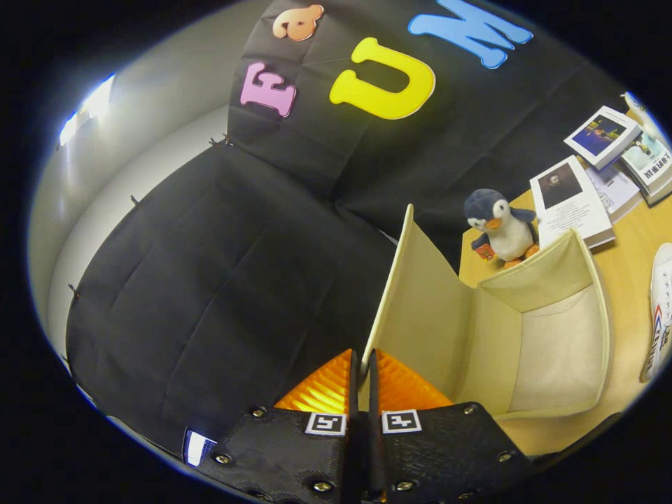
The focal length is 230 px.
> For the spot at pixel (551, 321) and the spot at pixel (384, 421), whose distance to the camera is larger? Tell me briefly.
The spot at pixel (551, 321) is further away.
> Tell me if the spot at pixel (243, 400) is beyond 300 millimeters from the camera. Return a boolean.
True
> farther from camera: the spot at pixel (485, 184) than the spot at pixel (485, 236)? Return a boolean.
True
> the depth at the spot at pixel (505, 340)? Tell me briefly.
About 274 millimeters from the camera.
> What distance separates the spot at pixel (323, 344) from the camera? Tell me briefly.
It's about 752 millimeters away.
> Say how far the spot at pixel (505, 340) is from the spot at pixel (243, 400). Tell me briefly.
Looks like 763 millimeters.
